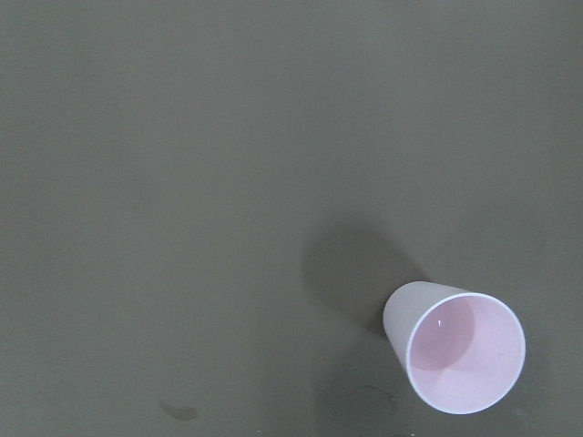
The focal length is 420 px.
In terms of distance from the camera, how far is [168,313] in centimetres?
32.4

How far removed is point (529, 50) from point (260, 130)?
0.735 ft

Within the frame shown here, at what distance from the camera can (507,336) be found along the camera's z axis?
0.28 metres

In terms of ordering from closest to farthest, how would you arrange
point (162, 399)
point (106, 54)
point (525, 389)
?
point (106, 54) < point (162, 399) < point (525, 389)

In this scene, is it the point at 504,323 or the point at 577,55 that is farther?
the point at 577,55

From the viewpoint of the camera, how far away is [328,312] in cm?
33.7

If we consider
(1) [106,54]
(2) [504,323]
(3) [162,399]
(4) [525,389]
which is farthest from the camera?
(4) [525,389]

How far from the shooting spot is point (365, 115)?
0.33 meters

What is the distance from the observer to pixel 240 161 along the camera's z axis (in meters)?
0.32

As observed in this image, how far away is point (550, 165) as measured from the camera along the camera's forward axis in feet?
1.13

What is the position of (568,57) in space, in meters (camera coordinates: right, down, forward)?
(0.224, -0.132, 0.340)

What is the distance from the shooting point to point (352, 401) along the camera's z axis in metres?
0.34

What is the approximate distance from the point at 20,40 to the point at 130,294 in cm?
19.8

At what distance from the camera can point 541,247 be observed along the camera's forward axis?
0.35 meters

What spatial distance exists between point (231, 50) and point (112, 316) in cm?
21.8

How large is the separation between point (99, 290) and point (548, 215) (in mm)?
362

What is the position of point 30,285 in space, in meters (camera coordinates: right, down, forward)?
(-0.193, 0.048, 0.312)

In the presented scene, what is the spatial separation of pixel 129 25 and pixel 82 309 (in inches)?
8.37

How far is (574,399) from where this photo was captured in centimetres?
36.5

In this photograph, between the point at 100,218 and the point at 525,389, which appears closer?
the point at 100,218

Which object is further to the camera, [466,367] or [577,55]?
[577,55]

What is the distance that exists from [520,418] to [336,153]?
0.906 feet

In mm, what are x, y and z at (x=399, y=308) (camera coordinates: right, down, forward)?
(78, 63, 306)
